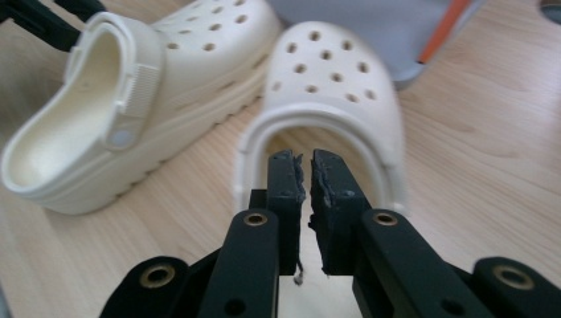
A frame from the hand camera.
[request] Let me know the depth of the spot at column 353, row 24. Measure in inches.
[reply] Approximately 11.2in.
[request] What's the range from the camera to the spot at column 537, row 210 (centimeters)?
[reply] Approximately 19.3cm.
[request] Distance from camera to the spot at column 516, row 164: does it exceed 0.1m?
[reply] yes
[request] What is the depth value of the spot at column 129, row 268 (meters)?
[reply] I'd estimate 0.223m.
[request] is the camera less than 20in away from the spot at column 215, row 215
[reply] yes
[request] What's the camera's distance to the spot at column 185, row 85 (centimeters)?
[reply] Close to 21.8cm.
